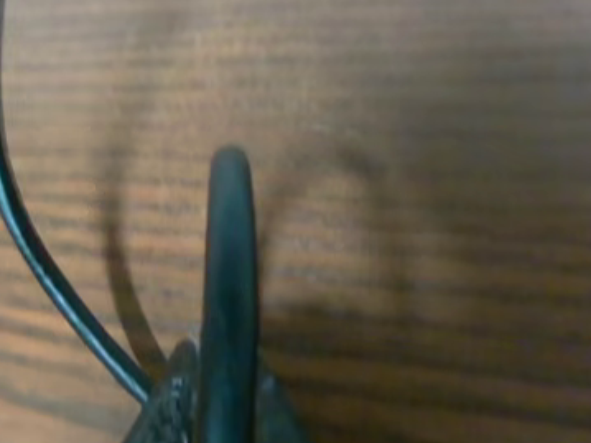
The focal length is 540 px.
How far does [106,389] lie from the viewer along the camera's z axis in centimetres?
10.5

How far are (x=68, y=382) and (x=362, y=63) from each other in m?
0.10

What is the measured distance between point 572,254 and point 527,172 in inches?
0.73

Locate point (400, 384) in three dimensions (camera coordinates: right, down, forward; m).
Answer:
(0.019, 0.030, 0.102)

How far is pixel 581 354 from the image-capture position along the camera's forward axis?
0.10 metres

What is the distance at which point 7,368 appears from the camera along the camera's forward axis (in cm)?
10.8

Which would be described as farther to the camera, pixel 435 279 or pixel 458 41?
pixel 458 41

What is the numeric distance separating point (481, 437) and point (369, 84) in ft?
0.25

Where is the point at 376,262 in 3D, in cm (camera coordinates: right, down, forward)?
(1.6, 0.8, 11.2)

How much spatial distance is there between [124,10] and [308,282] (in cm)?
9.8

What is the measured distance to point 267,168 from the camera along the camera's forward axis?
12.3 cm

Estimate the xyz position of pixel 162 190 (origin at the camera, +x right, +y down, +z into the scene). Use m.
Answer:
(-0.031, -0.007, 0.123)

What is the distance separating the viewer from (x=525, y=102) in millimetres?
125

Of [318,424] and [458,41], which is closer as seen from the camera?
[318,424]

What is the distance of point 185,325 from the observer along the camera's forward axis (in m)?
0.11

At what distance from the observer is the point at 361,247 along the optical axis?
11.4 centimetres

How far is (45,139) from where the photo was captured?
0.13 metres

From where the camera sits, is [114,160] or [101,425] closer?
[101,425]

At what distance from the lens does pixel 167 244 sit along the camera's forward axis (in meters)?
0.12

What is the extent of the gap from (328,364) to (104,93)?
0.09 metres

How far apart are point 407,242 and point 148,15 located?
9.6 centimetres
